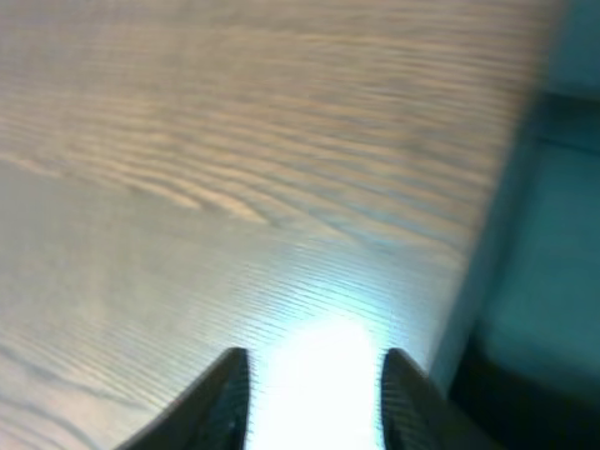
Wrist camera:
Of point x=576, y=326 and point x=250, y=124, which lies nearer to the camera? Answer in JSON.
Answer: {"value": "point x=576, y=326"}
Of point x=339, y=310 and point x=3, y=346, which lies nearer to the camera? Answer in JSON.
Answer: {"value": "point x=339, y=310"}
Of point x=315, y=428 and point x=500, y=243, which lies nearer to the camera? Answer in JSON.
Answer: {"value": "point x=500, y=243"}
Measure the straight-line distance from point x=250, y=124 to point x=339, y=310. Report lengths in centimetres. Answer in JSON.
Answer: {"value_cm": 15.2}
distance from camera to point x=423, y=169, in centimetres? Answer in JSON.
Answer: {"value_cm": 26.0}
